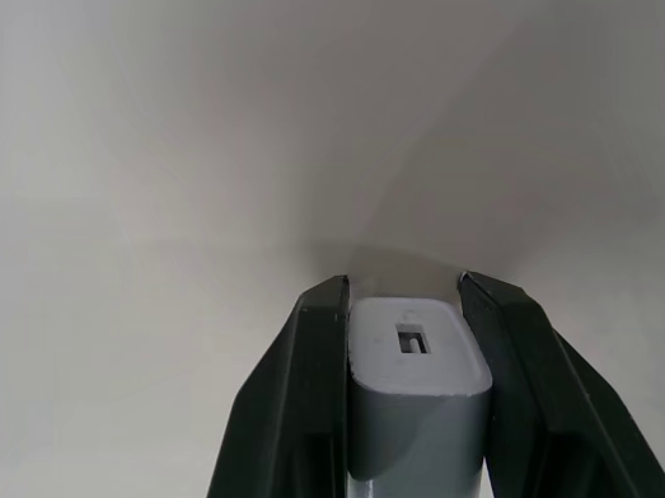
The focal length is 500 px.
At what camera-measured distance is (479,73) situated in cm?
8.9

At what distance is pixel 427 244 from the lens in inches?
3.95

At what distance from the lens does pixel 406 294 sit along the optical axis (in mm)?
104

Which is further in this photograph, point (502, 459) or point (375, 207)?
point (375, 207)

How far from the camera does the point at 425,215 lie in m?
0.10

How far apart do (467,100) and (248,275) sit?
55mm

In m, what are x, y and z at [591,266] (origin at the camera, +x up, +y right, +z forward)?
(-0.003, 0.052, 0.098)

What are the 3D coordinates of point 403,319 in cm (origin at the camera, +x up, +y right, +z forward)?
(-1.2, 1.2, 8.8)

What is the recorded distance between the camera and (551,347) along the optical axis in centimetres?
6.9

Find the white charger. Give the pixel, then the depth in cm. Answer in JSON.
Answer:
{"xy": [418, 377], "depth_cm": 7.2}

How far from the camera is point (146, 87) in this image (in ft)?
0.32

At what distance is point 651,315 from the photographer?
0.10 metres

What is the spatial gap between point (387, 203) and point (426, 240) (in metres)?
0.01

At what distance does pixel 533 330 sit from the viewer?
72 millimetres

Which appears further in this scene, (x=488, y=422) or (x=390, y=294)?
(x=390, y=294)

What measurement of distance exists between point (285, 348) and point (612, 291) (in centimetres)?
6.9

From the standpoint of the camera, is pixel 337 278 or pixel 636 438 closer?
pixel 636 438

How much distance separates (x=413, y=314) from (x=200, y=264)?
1.83 inches
